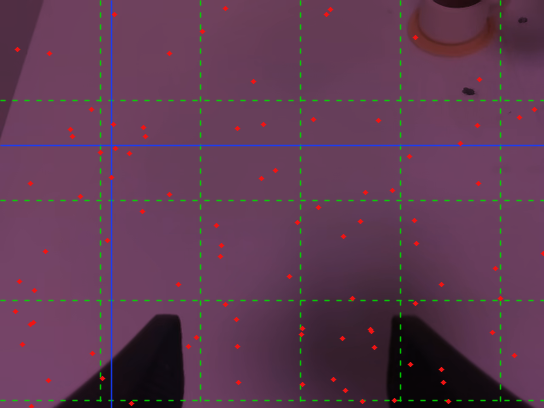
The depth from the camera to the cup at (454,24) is 0.388 m.
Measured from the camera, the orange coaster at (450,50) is 0.404 m away.
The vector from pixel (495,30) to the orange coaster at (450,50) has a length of 0.042 m.
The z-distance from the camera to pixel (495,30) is 0.409 m.
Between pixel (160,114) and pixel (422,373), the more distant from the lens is pixel (160,114).
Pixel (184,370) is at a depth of 0.105 m.
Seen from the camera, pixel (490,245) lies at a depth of 0.328 m.
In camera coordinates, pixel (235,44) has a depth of 0.456 m.
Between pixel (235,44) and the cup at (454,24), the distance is 0.182 m.
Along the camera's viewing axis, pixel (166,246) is 0.372 m out.
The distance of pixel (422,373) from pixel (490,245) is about 0.255 m.
